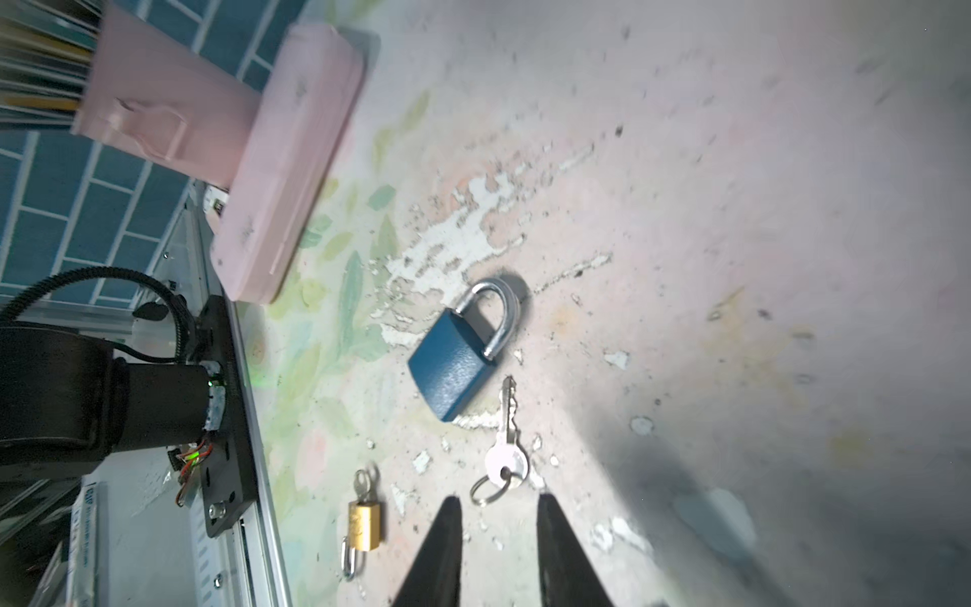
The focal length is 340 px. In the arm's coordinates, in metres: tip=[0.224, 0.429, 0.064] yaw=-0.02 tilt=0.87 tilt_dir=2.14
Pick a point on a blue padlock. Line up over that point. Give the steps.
Blue padlock: pixel (451, 376)
Spot straight below the gripper: (560, 479)
Gap right in the image ~ -0.044 m
Gap up in the image ~ 0.038 m
Image right, in the arm's axes = (cos(yaw), sin(yaw)) = (cos(-0.02), sin(-0.02)) = (1.000, -0.020)
Image up, in the arm's axes = (-sin(yaw), cos(yaw)) = (0.020, 1.000)
Move = gap right * image right + gap up * image up = -0.044 * (1.000, -0.020) + 0.038 * (0.020, 1.000) = (-0.043, 0.039) m
Goal = tip + move = (0.224, 0.429) + (-0.043, 0.039) = (0.181, 0.468) m
Distance to move = sqrt((-0.043)**2 + 0.039**2) = 0.058 m
Lined up before the move (within 0.02 m)? 0.058 >= 0.02, so no
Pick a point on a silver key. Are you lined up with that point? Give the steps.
Silver key: pixel (507, 436)
Spot straight below the gripper: (560, 479)
Gap right in the image ~ -0.023 m
Gap up in the image ~ 0.014 m
Image right, in the arm's axes = (cos(yaw), sin(yaw)) = (cos(-0.02), sin(-0.02)) = (1.000, -0.020)
Image up, in the arm's axes = (-sin(yaw), cos(yaw)) = (0.020, 1.000)
Move = gap right * image right + gap up * image up = -0.023 * (1.000, -0.020) + 0.014 * (0.020, 1.000) = (-0.023, 0.014) m
Goal = tip + move = (0.224, 0.429) + (-0.023, 0.014) = (0.201, 0.443) m
Distance to move = sqrt((-0.023)**2 + 0.014**2) = 0.027 m
Lined up (within 0.02 m)? 0.027 >= 0.02, so no
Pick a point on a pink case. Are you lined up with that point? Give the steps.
Pink case: pixel (283, 173)
Spot straight below the gripper: (560, 479)
Gap right in the image ~ -0.189 m
Gap up in the image ~ 0.179 m
Image right, in the arm's axes = (cos(yaw), sin(yaw)) = (cos(-0.02), sin(-0.02)) = (1.000, -0.020)
Image up, in the arm's axes = (-sin(yaw), cos(yaw)) = (0.020, 1.000)
Move = gap right * image right + gap up * image up = -0.189 * (1.000, -0.020) + 0.179 * (0.020, 1.000) = (-0.185, 0.183) m
Goal = tip + move = (0.224, 0.429) + (-0.185, 0.183) = (0.039, 0.612) m
Distance to move = sqrt((-0.185)**2 + 0.183**2) = 0.260 m
Lined up (within 0.02 m)? 0.260 >= 0.02, so no
